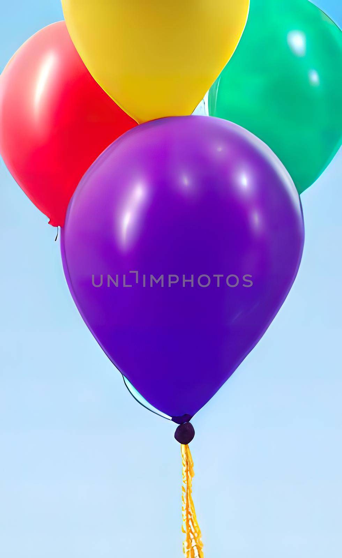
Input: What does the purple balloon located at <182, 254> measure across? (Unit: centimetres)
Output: roughly 26.3 centimetres
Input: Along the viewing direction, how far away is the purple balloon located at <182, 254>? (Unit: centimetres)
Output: roughly 102.8 centimetres
